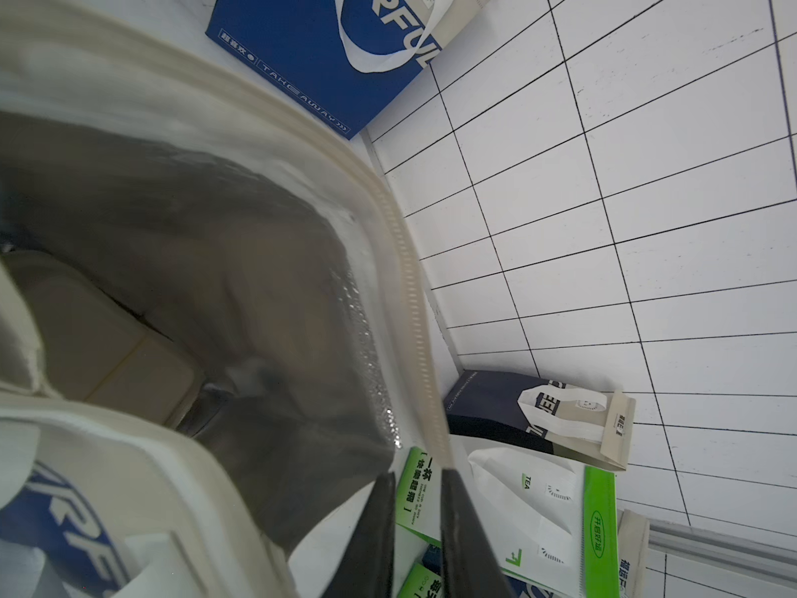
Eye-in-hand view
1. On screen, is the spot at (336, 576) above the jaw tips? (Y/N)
N.
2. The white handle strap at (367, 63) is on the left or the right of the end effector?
left
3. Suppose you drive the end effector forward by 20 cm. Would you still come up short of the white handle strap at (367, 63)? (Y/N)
Y.
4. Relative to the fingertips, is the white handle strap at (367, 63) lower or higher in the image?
Higher.
